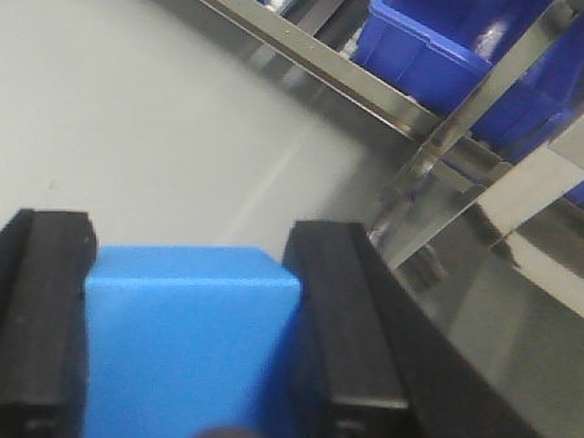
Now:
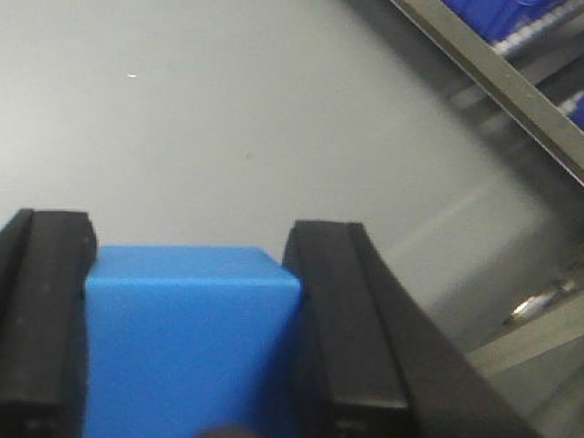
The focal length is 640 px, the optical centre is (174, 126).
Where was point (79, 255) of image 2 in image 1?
on the gripper
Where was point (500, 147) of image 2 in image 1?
[304, 96]
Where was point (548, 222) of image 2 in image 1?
[363, 157]
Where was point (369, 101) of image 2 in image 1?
[171, 85]
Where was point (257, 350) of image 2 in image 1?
moved
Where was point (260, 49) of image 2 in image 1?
[44, 60]
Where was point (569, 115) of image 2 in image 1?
[351, 57]
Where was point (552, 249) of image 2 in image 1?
[372, 185]
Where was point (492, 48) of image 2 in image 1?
[267, 6]
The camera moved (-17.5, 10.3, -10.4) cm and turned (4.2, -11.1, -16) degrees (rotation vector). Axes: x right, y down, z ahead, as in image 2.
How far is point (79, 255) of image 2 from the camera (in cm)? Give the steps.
In image 1: it moves with the camera, so can't triangulate
Depth by eye ≈ 11.0 cm
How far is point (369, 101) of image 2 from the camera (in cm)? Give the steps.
In image 1: (171, 85)
Lens distortion: small
Without the rotation = (171, 85) rotated by (-4.2, 11.1, 16) degrees = (300, 149)
Shift in x = 300 − 369 = -69 px
Pixels from centre = 300 − 174 = 126 px
Depth = (focal length × move right − pixels from centre × move ahead) / shift = (640 × (-17.5) − 126 × (-10.4)) / (-69) = (-11200 − (-1310.4)) / (-69) = -9889.6 / (-69) = 143.3 cm
